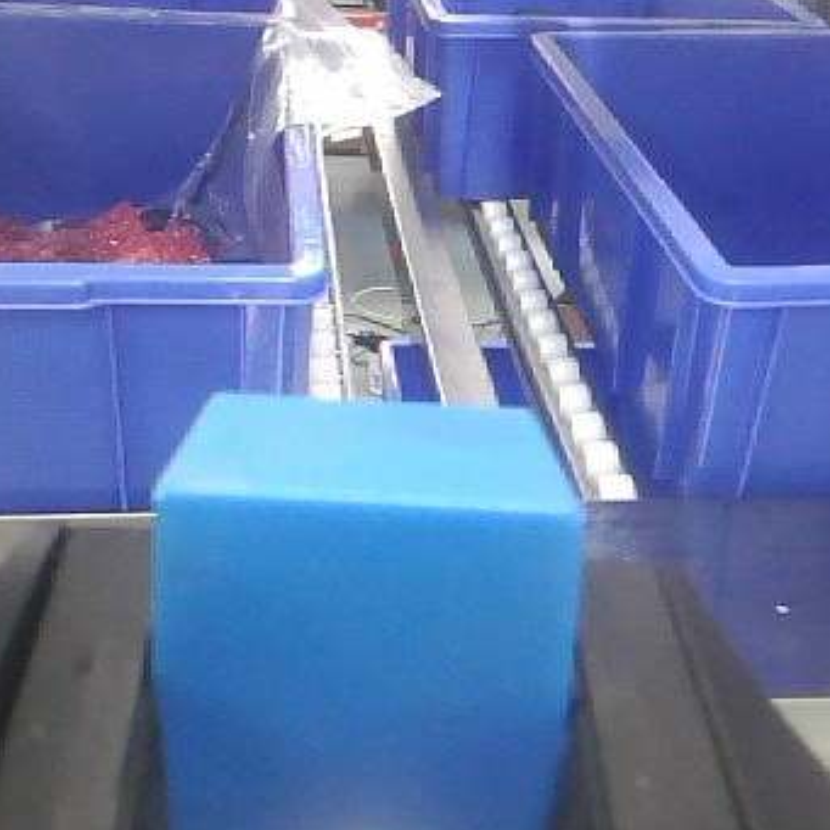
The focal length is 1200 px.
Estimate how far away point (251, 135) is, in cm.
84.2
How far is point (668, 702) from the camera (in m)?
0.093
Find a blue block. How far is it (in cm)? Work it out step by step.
Pixel: (371, 561)
Edges: (154, 632), (572, 649)
Size in the image = sqrt((572 - 154)**2 + (649 - 632)**2) = 418 px
Real size ~ 3.3 cm
Distance from the camera = focal length * real size / size in the image = 1200 * 3.3 / 418 = 9.5 cm
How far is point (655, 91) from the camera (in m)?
1.010
